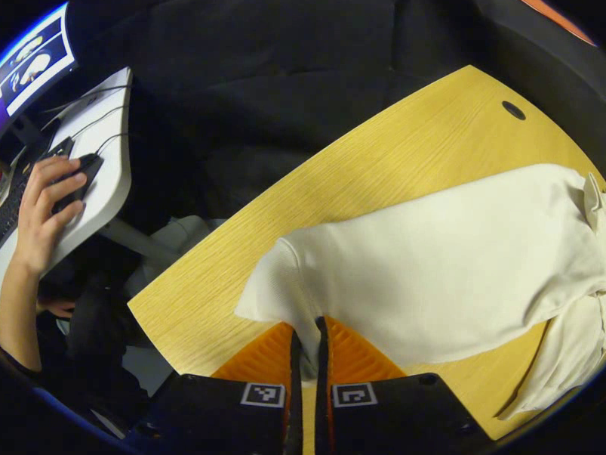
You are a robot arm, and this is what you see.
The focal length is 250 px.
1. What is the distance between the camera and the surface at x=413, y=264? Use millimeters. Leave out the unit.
170
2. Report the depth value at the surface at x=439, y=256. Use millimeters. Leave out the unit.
171
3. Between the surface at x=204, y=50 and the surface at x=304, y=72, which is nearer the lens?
surface at x=204, y=50
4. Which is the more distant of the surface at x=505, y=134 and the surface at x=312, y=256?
surface at x=505, y=134
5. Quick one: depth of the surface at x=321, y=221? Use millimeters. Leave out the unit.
191
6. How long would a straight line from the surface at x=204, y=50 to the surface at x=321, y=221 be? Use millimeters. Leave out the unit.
519
